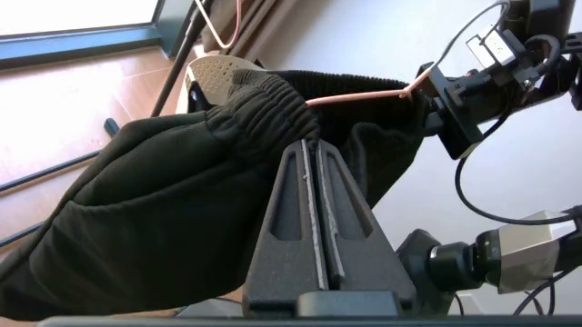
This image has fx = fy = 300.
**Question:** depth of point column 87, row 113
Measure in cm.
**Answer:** 116.6

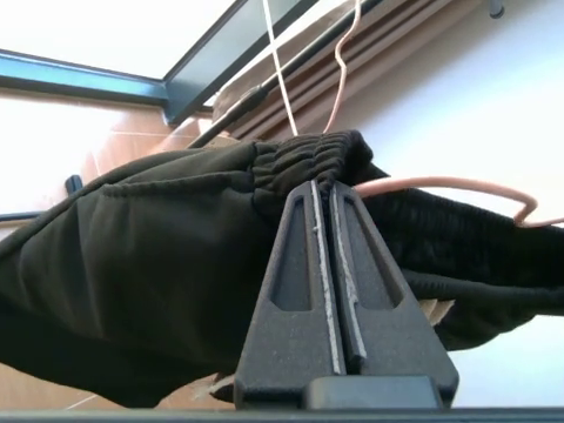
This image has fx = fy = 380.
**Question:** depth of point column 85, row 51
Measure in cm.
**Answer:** 137.1

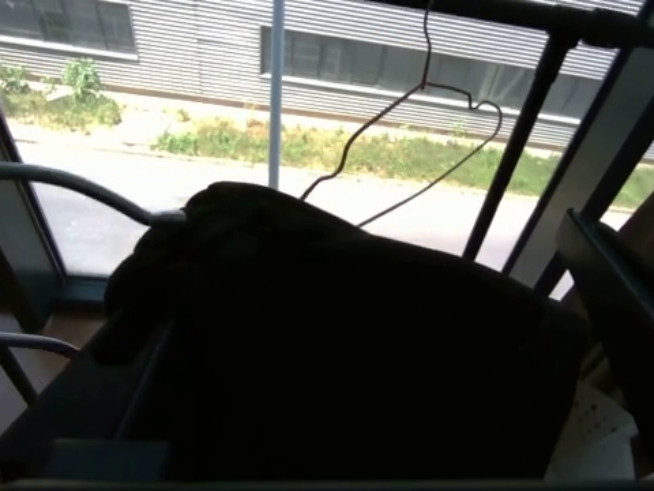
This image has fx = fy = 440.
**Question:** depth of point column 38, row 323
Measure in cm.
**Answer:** 83.8

